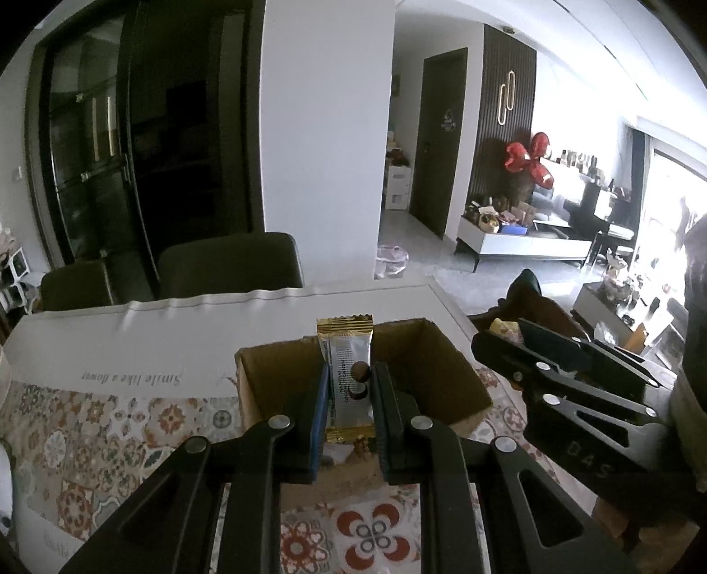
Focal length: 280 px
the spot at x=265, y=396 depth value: 31.1cm
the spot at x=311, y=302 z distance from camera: 59.4cm
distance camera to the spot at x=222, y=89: 98.6cm
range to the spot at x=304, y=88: 96.6cm
